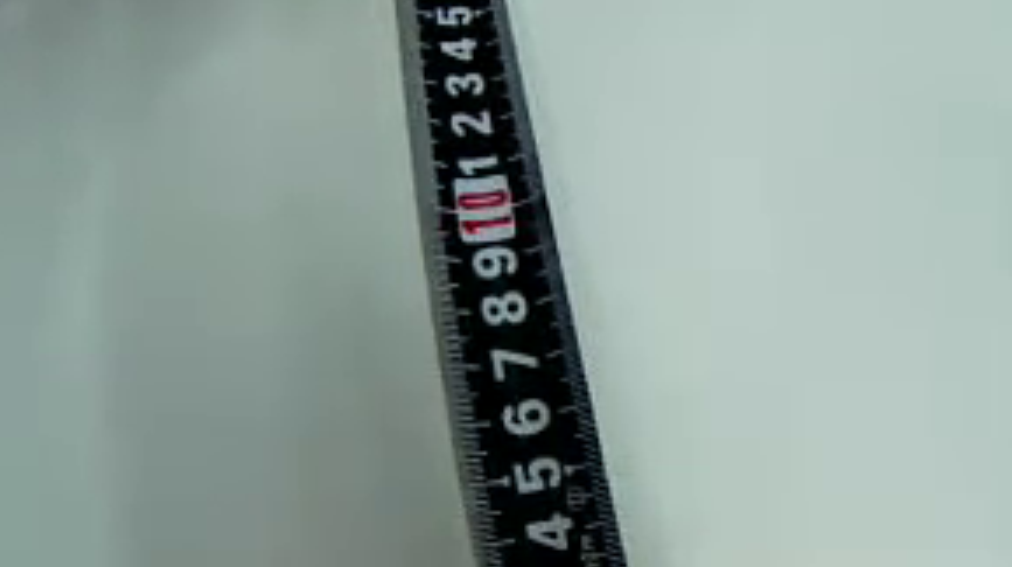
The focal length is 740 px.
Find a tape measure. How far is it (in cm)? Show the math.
Position in the image: (534, 474)
Opposite edges: (438, 319), (564, 291)
Span in pixels = sqrt((564 - 438)^2 + (319 - 291)^2) = 129 px
Actual span ≈ 2.3 cm
Distance from the camera = focal length * actual span / span in pixels = 740 * 2.3 / 129 = 13.2 cm
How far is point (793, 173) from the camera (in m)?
0.148
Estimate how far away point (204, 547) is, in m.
0.135
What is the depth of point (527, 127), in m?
0.139
